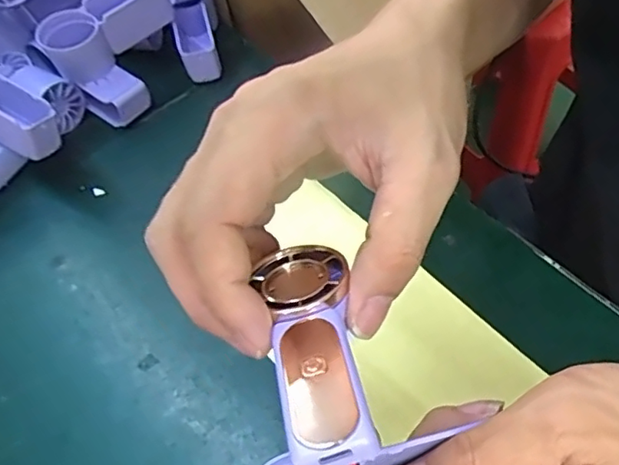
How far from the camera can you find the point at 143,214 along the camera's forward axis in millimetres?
426

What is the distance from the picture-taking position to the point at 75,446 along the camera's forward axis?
335 millimetres

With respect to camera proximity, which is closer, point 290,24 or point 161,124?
point 161,124

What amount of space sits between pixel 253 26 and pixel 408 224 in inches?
14.77

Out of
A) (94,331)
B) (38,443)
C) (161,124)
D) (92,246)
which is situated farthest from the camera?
(161,124)

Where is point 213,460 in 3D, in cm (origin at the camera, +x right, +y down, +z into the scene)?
(-4.9, 12.1, 31.6)

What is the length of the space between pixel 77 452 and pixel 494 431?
0.814 ft

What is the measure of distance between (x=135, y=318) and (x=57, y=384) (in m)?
0.054

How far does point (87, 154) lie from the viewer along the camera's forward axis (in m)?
0.454

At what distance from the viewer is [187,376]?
0.347m

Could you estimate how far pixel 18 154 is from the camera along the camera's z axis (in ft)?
1.417

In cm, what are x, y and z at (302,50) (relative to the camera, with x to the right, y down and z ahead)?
(-0.2, -16.4, 55.4)

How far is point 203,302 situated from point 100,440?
0.563 ft

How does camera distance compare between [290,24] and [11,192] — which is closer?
[11,192]

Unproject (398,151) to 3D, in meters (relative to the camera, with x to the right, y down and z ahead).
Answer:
(0.031, -0.027, 0.200)

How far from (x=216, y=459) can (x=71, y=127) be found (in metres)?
0.281

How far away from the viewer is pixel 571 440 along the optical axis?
158 mm

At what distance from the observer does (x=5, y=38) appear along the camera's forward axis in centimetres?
48.7

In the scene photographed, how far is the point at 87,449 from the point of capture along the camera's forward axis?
13.11 inches

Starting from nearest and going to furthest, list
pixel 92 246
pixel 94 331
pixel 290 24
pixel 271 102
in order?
pixel 271 102
pixel 94 331
pixel 92 246
pixel 290 24

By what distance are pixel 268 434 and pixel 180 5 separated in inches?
13.30

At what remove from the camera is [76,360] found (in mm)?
363

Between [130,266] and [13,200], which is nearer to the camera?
[130,266]
